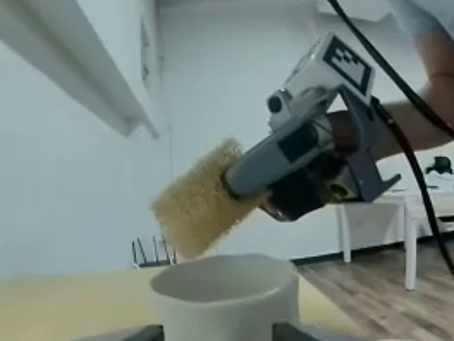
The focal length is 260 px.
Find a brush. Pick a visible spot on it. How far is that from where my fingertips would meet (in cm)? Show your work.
Where the fingertips would meet: pixel (231, 311), depth ≈ 11.0 cm
Brush: pixel (195, 210), depth ≈ 17.5 cm
Forward = object depth − fingertip depth = 17.5 − 11.0 = 6.5 cm
Right of the fingertips ≈ -2.1 cm
Down from the fingertips ≈ -4.0 cm
Straight-line distance = √(forward² + right² + down²) = √(6.5² + (-2.1)² + (-4.0)²) = 7.9 cm
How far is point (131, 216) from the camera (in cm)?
177.6
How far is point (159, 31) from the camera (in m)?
2.422
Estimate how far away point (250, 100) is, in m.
2.415
